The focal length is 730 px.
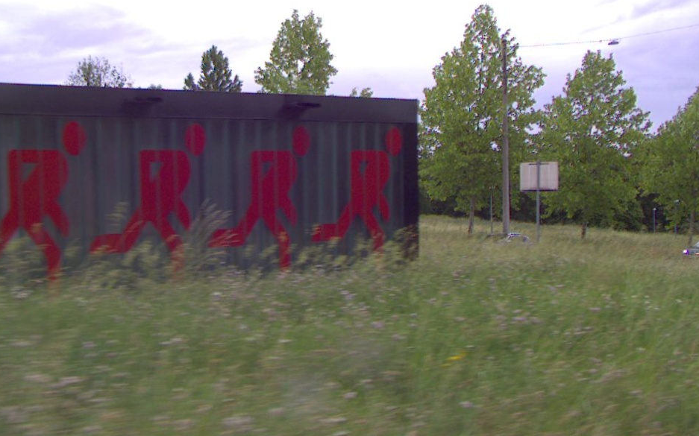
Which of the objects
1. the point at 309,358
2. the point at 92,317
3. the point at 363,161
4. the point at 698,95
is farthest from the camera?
the point at 698,95

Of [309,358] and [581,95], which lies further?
[581,95]

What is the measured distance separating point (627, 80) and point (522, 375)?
180 feet

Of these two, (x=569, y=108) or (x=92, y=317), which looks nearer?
(x=92, y=317)

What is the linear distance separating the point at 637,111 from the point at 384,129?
150ft

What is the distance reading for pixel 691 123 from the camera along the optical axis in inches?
2492

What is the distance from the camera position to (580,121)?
2058 inches

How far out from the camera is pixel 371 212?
1194cm

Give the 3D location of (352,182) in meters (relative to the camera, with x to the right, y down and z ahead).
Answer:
(0.01, -0.53, 11.72)

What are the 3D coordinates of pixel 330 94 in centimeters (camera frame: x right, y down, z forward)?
(-101, -583, 3630)

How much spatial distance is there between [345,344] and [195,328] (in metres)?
1.10

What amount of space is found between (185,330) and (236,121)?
5690 mm

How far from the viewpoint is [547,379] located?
5023 millimetres

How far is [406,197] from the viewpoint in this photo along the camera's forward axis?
12.3 meters

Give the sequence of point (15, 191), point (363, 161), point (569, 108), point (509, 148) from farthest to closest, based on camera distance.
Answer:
point (569, 108) > point (509, 148) > point (363, 161) > point (15, 191)

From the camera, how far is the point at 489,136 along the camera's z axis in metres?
45.2

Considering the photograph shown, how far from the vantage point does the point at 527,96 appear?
44.7 m

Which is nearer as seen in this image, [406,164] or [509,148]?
[406,164]

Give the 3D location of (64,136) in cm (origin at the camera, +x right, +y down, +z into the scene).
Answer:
(-370, -103, 914)

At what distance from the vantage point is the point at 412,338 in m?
5.68

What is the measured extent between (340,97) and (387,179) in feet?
91.0

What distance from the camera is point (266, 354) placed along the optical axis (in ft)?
16.2

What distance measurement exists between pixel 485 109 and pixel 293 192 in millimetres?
38064
